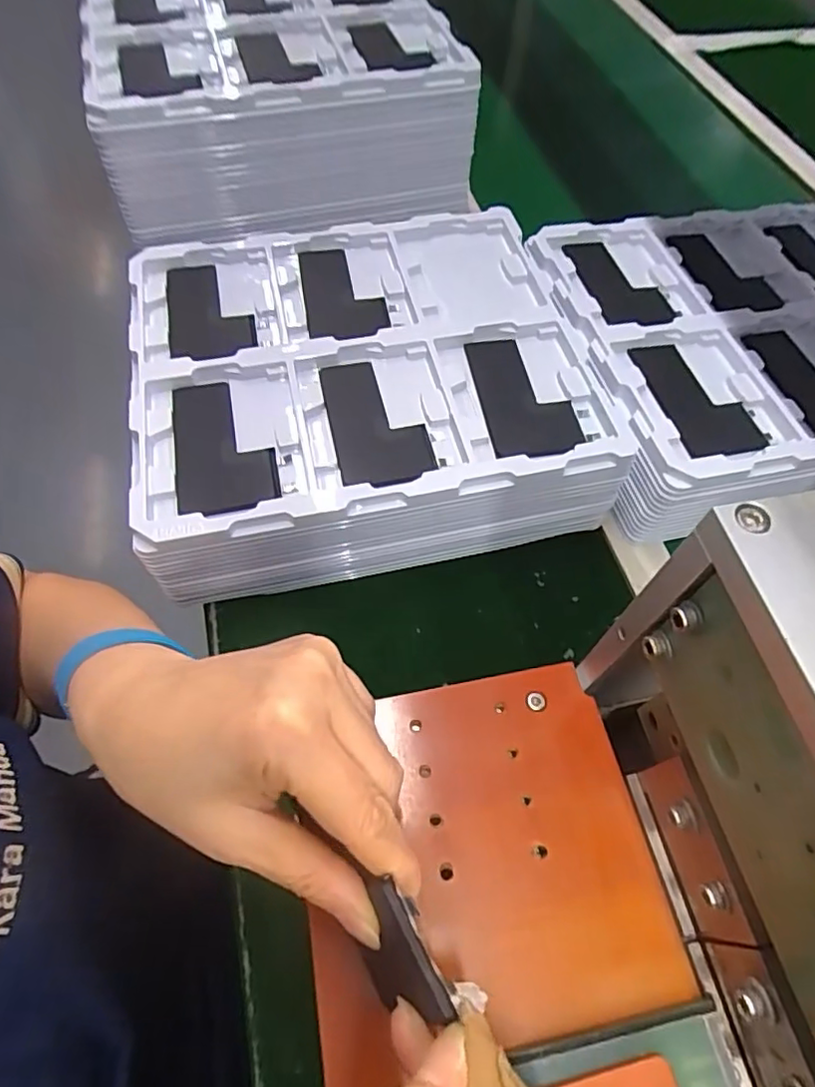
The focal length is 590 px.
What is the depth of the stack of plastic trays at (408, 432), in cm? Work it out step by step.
Edge pixels: (129, 429), (633, 432)
True span ≈ 39.0 cm
Apparent span = √((633 - 129)² + (432 - 429)²) = 504 px
Distance = focal length × true span / apparent span = 590 × 39.0 / 504 = 45.7 cm
